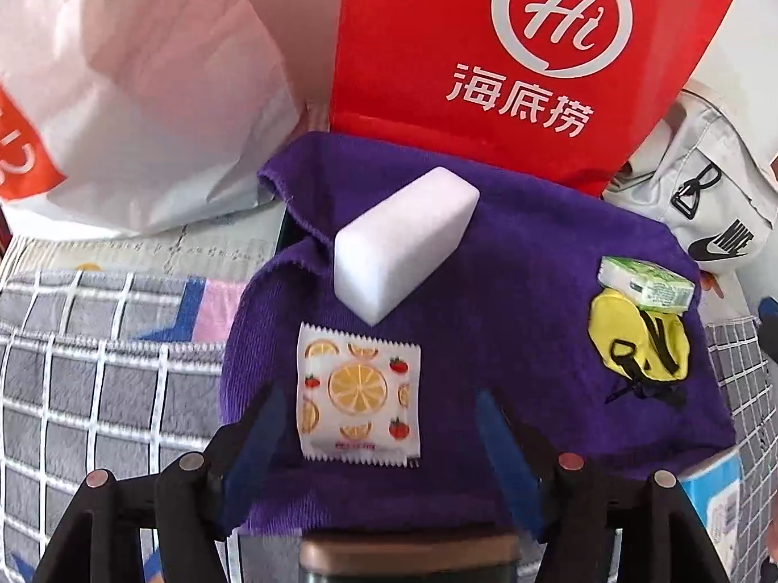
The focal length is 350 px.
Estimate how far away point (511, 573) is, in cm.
9.2
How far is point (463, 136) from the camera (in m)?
0.202
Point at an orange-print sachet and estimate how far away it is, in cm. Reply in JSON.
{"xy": [360, 399], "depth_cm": 16.0}
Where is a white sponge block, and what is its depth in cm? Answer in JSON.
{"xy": [403, 243], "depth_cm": 15.0}
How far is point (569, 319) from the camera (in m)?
0.211
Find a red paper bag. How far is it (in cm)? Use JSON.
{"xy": [521, 37], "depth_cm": 13.4}
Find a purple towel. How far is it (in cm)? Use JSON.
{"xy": [529, 317], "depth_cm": 20.5}
